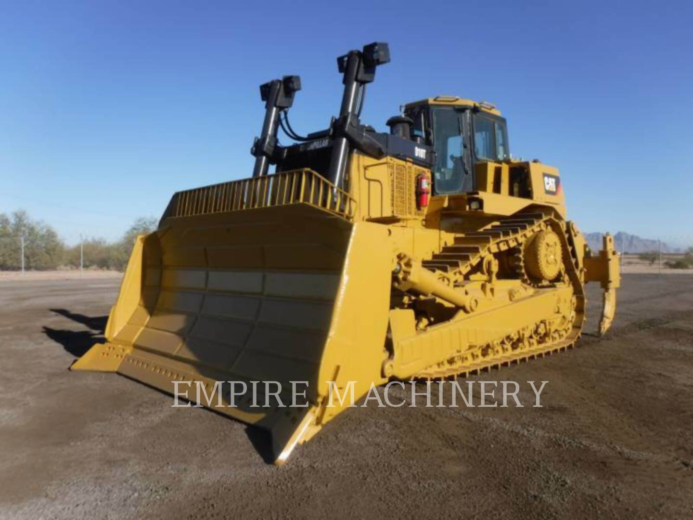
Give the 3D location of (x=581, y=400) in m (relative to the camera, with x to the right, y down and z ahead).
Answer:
(2.34, 1.40, 5.00)

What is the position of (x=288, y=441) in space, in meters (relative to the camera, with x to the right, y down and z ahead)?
(-0.40, 1.27, 3.51)

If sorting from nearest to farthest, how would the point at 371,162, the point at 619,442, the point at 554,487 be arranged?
1. the point at 554,487
2. the point at 619,442
3. the point at 371,162

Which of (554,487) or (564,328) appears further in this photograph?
(564,328)

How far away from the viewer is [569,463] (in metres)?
3.46

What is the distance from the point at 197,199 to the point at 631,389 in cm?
509

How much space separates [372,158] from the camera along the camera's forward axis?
228 inches

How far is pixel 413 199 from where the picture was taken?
6.12 metres

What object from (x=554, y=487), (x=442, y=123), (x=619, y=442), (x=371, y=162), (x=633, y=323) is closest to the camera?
(x=554, y=487)

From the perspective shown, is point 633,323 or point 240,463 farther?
point 633,323

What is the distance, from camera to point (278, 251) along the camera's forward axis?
4852mm

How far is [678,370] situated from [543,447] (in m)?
3.73

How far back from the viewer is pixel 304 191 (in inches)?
173

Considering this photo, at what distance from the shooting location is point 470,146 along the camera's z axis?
7.02 metres

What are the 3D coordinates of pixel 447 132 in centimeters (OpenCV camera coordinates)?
(139, -176, 692)

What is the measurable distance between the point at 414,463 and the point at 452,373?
6.79ft

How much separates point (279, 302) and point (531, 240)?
153 inches

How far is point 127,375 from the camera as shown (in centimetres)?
547

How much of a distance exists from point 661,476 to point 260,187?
12.3 feet

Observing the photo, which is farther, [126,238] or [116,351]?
[126,238]

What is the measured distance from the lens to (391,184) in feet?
19.4

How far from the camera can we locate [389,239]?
426cm

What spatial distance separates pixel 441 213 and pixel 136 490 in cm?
479
